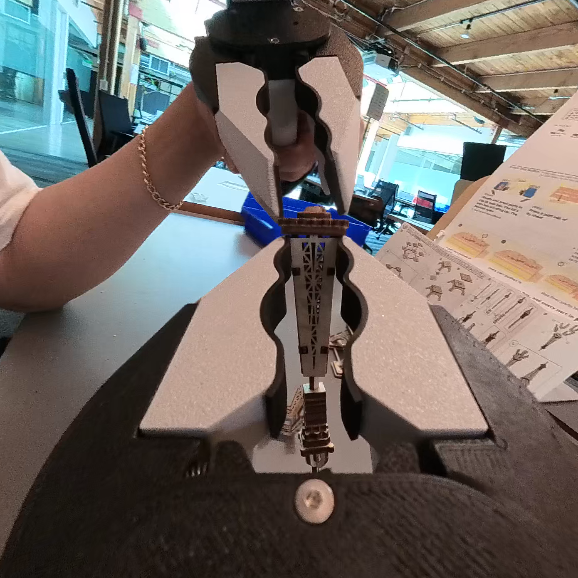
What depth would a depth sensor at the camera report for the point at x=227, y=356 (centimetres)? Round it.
8 centimeters
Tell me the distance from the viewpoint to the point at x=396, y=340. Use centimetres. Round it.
8 centimeters
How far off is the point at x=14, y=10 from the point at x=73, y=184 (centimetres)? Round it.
631 centimeters
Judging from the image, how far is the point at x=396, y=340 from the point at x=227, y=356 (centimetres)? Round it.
4 centimeters
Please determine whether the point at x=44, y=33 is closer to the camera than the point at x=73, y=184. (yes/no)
no
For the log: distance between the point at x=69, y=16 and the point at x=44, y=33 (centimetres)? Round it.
51 centimeters
